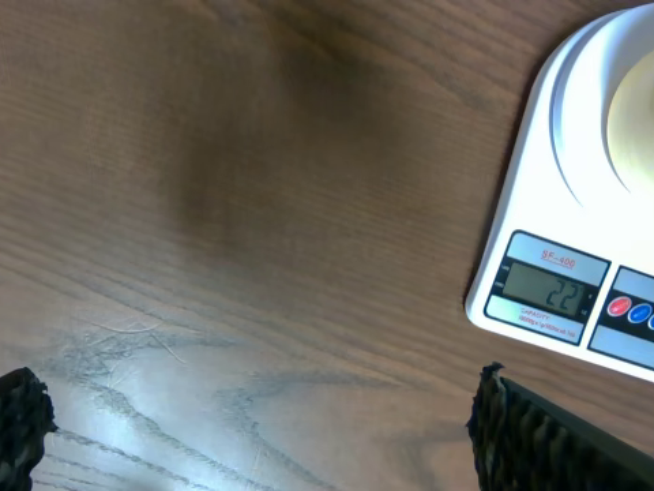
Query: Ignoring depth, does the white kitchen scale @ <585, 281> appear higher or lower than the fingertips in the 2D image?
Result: higher
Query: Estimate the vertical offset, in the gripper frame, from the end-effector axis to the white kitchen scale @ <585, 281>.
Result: down by 2.5 inches
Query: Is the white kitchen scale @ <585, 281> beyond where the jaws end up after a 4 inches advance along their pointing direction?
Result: yes
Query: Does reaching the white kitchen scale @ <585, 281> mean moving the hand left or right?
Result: right
